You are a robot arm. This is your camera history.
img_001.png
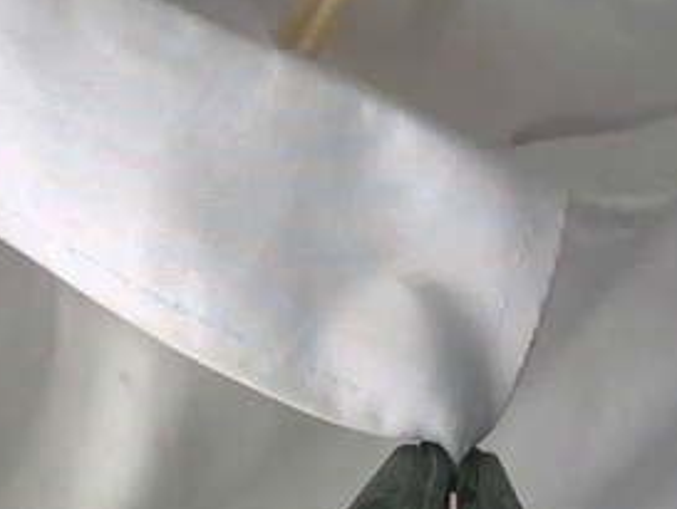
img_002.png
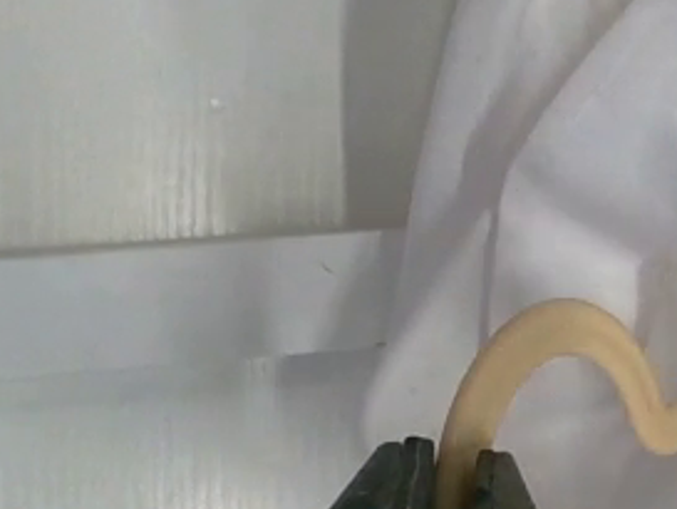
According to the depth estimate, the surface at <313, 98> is 0.257 meters from the camera.
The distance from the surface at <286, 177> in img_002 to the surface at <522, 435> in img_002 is 0.094 meters.
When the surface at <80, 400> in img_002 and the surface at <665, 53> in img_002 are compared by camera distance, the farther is the surface at <80, 400> in img_002.
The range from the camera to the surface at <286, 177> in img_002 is 0.257 meters.
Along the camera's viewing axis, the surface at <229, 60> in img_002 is 0.255 meters out.
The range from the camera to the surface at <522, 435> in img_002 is 0.205 meters.
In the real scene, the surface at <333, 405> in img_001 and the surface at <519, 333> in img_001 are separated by 0.029 meters, point to point.
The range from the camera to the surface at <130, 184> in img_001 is 0.149 meters.
